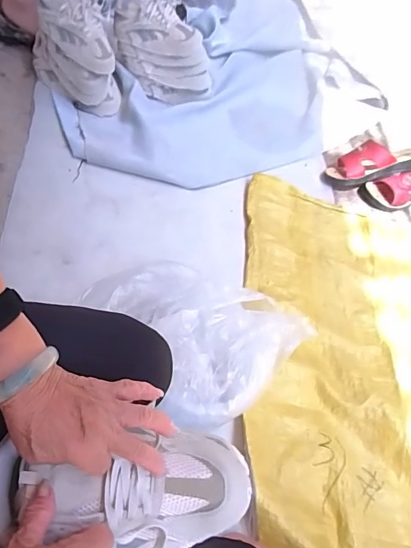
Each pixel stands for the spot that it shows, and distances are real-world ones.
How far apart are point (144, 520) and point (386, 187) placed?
1086 millimetres

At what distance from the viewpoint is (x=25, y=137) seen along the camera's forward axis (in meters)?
1.022

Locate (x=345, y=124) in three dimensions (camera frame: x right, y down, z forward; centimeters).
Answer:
(38.1, -43.4, 144.3)

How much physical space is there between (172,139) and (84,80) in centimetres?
26.1

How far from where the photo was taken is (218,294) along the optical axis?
80.3cm

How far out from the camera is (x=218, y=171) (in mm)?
1123

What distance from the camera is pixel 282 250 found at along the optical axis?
3.439 feet

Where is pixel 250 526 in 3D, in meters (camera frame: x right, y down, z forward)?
(0.066, 0.421, 0.721)

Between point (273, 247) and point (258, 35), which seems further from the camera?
point (258, 35)

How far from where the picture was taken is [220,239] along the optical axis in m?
1.009

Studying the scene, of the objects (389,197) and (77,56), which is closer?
(77,56)

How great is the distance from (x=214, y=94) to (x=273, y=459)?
36.88 inches

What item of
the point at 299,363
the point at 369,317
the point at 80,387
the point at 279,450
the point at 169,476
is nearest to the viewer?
the point at 80,387

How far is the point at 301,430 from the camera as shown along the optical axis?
840 millimetres

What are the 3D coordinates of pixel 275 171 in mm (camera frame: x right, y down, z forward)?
(157, -256, 1199)

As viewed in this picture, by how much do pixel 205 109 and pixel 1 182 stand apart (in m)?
0.572

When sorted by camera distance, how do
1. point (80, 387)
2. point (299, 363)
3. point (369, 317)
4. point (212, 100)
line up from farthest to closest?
1. point (212, 100)
2. point (369, 317)
3. point (299, 363)
4. point (80, 387)

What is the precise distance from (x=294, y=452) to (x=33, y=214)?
0.716m

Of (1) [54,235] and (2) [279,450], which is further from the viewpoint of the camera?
(1) [54,235]

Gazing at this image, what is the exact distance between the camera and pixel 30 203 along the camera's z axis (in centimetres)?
93.3

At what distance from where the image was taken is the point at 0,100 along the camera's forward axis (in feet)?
3.492

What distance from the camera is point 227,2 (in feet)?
4.565

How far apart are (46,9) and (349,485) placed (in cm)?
116.5
